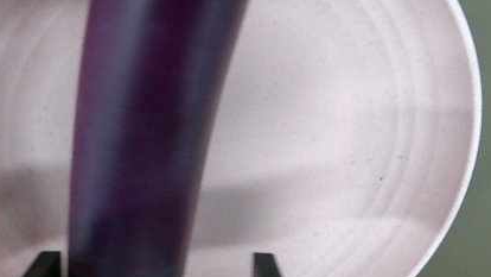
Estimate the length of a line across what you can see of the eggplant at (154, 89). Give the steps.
True span: about 3.9 cm
Edges: (79, 72), (217, 104)
Span in pixels = sqrt((217 - 79)^2 + (104 - 72)^2) = 142 px
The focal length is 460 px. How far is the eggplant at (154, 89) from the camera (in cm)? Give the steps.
Distance from the camera = focal length * true span / span in pixels = 460 * 3.9 / 142 = 12.6 cm
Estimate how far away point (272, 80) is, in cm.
16.8
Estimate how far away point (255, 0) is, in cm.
15.6
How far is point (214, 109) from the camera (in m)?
0.134
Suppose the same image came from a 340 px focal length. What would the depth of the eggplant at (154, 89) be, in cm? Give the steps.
Distance from the camera = focal length * true span / span in pixels = 340 * 3.9 / 142 = 9.3 cm
